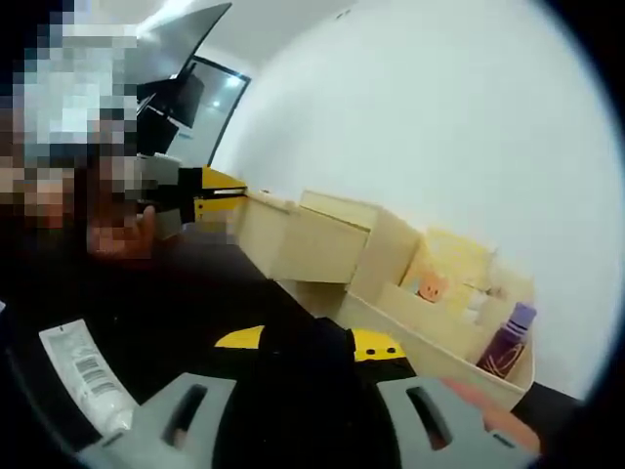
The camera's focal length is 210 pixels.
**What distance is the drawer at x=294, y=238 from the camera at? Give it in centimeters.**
Maybe 14.7cm.

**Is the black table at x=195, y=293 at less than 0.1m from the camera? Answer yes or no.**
no

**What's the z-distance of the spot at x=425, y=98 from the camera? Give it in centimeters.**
About 37.4cm.

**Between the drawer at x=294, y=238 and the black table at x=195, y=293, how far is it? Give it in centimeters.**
They're about 12.9cm apart.

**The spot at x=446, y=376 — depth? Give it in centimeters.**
The camera is 10.7cm from the spot at x=446, y=376.

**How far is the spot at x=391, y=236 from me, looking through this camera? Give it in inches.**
It's roughly 8.9in from the lens.

